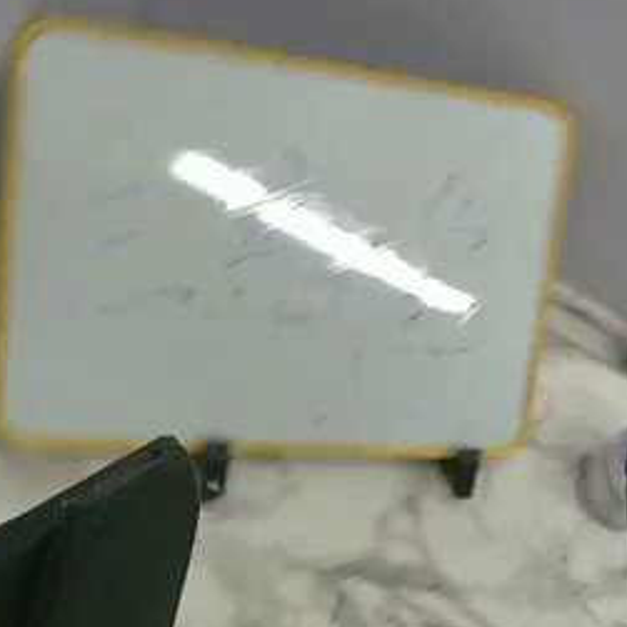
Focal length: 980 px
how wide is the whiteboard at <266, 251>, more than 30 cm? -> no
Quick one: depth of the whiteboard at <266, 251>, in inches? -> It's 20.5 in away.
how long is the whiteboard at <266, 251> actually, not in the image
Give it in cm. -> around 30.1 cm
